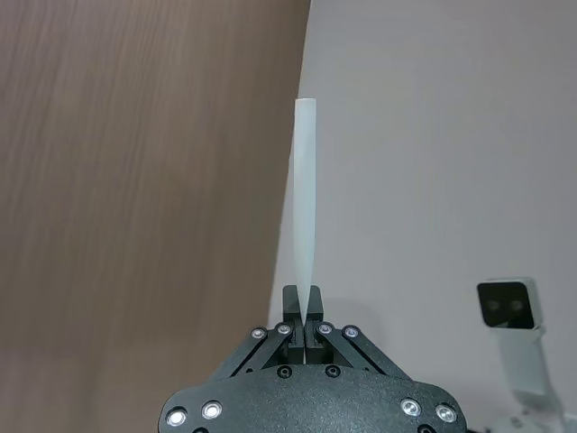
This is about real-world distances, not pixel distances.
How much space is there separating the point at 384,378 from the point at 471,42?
0.67 m

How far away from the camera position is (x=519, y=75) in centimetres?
56.2

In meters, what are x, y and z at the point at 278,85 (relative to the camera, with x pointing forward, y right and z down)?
(0.721, -0.019, -0.270)

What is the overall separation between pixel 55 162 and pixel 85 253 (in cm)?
10.0

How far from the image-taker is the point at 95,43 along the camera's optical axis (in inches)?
13.76

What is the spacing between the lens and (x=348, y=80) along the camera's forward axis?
0.72m

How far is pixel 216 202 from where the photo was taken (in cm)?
58.5

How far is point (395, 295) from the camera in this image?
0.62 meters

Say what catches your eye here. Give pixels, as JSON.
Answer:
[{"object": "straw", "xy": [305, 198]}]

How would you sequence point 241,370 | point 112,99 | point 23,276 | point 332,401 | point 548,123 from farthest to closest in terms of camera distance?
point 548,123, point 112,99, point 23,276, point 241,370, point 332,401

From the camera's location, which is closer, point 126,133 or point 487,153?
point 126,133

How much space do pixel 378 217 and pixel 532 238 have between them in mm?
237

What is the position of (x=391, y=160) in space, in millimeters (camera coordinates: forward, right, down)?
(649, 191, -106)

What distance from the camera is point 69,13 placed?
32.7 cm

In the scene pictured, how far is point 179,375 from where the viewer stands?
1.823 feet

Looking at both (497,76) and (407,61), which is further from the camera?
(407,61)

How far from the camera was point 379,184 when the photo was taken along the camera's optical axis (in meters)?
0.65

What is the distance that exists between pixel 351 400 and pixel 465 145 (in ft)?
1.91
